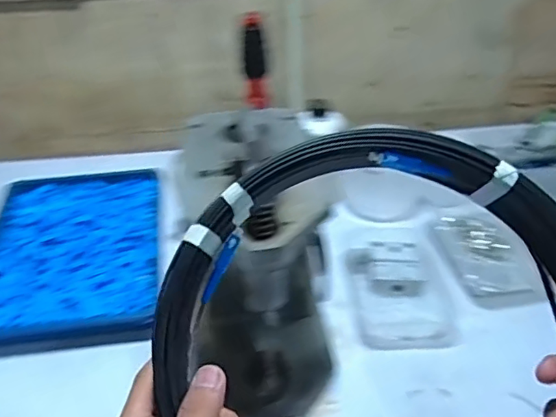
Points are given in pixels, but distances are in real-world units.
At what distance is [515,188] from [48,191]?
69.9 centimetres

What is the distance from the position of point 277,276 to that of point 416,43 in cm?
76.5

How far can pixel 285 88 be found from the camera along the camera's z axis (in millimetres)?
944

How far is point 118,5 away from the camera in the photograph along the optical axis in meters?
0.964

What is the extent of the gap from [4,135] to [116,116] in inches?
8.44

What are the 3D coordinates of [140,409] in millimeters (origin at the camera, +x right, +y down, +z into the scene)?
(-81, 118, 315)

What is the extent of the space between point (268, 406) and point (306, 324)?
11.5cm

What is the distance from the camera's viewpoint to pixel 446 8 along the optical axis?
1.006 m

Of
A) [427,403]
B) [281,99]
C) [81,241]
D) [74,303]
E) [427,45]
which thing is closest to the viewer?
[427,403]

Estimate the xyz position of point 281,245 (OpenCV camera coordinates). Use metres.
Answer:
(0.003, 0.029, 0.433)

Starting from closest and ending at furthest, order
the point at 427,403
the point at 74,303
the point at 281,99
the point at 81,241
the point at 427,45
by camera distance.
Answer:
1. the point at 427,403
2. the point at 74,303
3. the point at 81,241
4. the point at 281,99
5. the point at 427,45

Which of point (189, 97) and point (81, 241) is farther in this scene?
point (189, 97)

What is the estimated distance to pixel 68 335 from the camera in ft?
2.056

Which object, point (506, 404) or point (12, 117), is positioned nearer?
point (506, 404)

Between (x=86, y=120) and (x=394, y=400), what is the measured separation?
78.4cm

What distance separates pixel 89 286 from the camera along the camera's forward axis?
0.686 meters

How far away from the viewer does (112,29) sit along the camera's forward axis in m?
0.984

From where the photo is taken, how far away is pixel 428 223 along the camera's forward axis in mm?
793

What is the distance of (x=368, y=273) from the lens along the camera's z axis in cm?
70.1

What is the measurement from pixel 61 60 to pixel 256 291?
28.81 inches

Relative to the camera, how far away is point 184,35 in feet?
3.169

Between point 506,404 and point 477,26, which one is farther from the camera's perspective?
point 477,26

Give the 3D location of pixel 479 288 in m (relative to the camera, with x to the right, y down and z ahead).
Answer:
(0.259, 0.103, 0.702)
